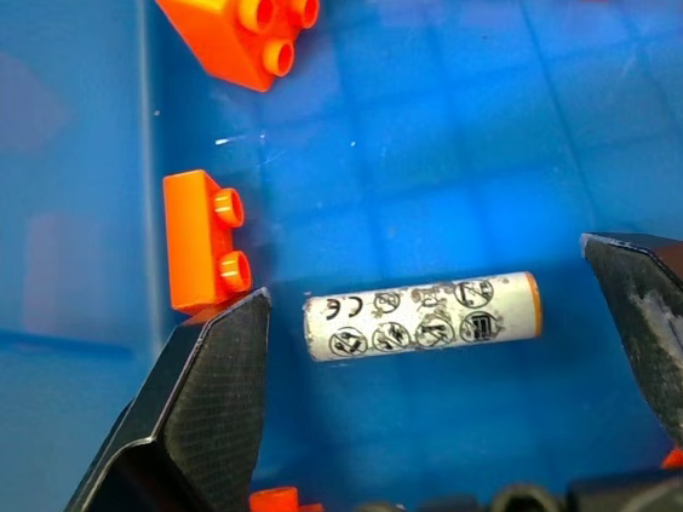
[request] I'm curious how wide the battery is.
[reply] 0.013 metres.
[request] Report the depth value at the battery.
[reply] 0.094 metres.
[request] Length of the battery (longest side)?
[reply] 0.047 metres.
